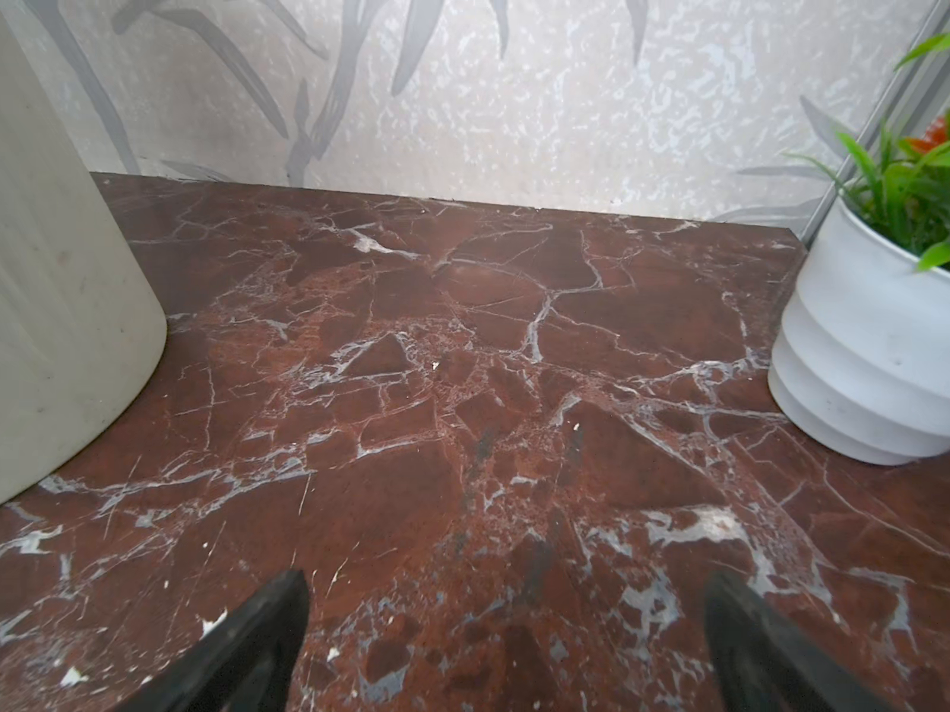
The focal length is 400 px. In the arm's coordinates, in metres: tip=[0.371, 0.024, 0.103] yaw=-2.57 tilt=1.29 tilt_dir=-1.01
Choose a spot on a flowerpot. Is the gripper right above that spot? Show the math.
Flowerpot: at (914, 359)
Where the gripper would land: (491, 682)
Error right in the image ≈ 0.186 m
Error up in the image ≈ 0.099 m
Image right, in the arm's axes = (cos(yaw), sin(yaw)) = (cos(-2.57), sin(-2.57)) = (-0.841, -0.541)
Image up, in the arm's axes = (-sin(yaw), cos(yaw)) = (0.541, -0.841)
Move = error right * image right + error up * image up = 0.186 * (-0.841, -0.541) + 0.099 * (0.541, -0.841) = (-0.103, -0.184) m
Goal = tip + move = (0.371, 0.024) + (-0.103, -0.184) = (0.268, -0.160) m
Distance to move = sqrt((-0.103)^2 + (-0.184)^2) = 0.211 m
Lined up (within 0.02 m)? 0.211 >= 0.02, so no
